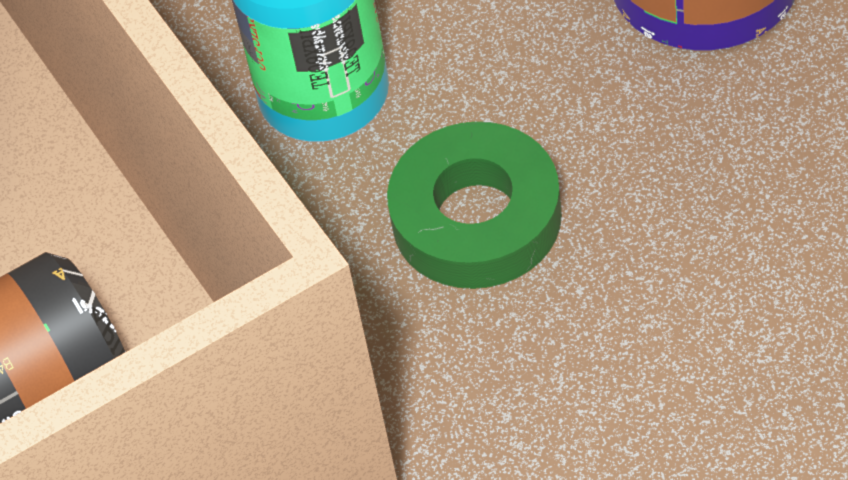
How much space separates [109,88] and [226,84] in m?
0.113

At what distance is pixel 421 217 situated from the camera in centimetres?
107.9

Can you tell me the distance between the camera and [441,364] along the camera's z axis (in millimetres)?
1062

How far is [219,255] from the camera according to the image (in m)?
1.017

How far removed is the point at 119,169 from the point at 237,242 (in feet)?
0.566

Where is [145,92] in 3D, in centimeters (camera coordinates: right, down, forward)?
(-10.1, -5.3, 98.0)

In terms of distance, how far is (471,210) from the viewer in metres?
1.102

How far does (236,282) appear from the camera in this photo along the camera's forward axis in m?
1.014

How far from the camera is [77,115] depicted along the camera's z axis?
114.7 centimetres

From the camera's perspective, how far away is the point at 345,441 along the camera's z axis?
0.964 meters

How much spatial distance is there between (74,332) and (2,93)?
17.8 centimetres

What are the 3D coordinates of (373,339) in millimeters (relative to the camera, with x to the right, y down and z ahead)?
(-20, 39, 1072)

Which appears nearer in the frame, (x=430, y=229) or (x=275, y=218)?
(x=275, y=218)

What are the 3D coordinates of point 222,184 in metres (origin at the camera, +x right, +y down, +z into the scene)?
(-0.070, -0.019, 0.937)

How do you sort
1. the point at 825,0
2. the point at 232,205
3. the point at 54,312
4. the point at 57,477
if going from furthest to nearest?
the point at 825,0
the point at 54,312
the point at 232,205
the point at 57,477

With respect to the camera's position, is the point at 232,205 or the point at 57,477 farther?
the point at 232,205

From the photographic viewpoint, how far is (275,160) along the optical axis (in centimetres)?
112.6

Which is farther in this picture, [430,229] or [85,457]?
[430,229]

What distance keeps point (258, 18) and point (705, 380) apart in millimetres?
226

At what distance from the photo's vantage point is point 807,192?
1090mm

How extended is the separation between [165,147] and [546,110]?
0.194m

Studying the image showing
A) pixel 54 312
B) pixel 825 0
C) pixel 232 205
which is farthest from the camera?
pixel 825 0

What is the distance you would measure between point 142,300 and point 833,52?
0.304m
